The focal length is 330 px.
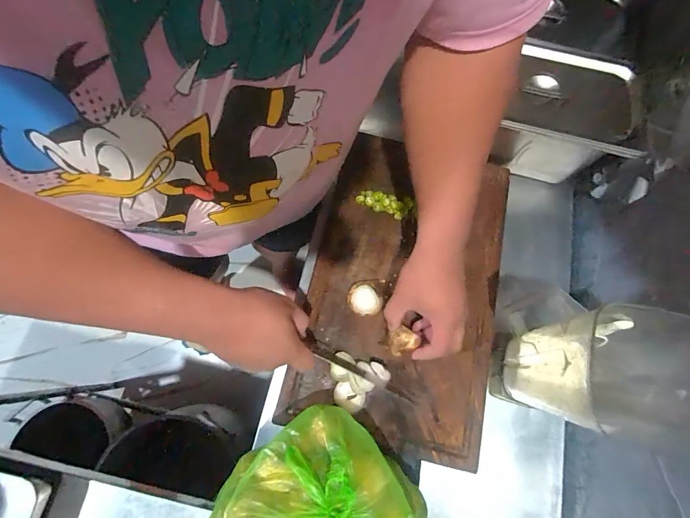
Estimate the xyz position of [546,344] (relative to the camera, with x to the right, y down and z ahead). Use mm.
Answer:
(246, 104, 401)

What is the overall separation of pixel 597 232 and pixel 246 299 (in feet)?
1.89

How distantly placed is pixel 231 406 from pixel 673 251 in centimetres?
126.7

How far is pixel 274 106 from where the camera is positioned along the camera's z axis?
0.23 metres

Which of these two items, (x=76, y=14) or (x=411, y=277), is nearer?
(x=76, y=14)

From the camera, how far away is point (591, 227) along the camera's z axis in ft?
1.87

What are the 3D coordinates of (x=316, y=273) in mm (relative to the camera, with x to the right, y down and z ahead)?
(-47, 25, 542)

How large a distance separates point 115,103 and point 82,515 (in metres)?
0.57

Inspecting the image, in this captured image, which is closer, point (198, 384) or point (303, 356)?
point (303, 356)

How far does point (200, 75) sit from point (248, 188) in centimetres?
11.5

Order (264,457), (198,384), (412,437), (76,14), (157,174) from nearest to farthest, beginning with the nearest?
(76,14) → (157,174) → (264,457) → (412,437) → (198,384)

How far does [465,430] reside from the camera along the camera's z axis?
485mm

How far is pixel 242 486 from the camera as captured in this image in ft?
1.20

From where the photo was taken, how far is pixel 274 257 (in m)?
1.15

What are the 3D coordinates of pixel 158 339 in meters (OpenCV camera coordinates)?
(-0.724, 0.312, 1.276)

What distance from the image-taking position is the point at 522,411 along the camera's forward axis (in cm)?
52.2

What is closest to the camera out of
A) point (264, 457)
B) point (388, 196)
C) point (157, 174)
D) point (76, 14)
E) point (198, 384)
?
point (76, 14)

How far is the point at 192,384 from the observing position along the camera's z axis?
1.20 meters

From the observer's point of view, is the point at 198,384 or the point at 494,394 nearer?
the point at 494,394

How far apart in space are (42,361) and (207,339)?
134.7 centimetres

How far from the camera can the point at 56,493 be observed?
462 mm

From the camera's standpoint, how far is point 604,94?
0.56m

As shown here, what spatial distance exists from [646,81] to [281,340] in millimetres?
667
